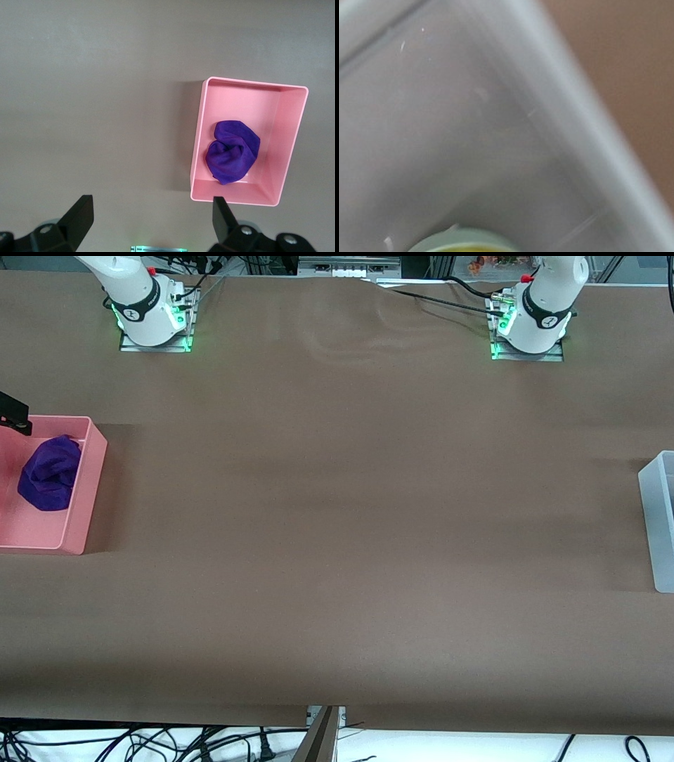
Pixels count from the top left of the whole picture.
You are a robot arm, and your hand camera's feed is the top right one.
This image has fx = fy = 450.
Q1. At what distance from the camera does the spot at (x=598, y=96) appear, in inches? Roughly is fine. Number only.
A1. 12

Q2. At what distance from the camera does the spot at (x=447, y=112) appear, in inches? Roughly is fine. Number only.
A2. 11

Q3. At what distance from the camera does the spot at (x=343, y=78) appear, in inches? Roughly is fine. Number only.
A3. 10

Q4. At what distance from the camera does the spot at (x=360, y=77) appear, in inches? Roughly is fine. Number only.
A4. 11

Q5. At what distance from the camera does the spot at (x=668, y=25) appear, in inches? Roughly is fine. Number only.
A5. 12

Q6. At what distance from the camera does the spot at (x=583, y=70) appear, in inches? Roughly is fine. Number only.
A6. 11

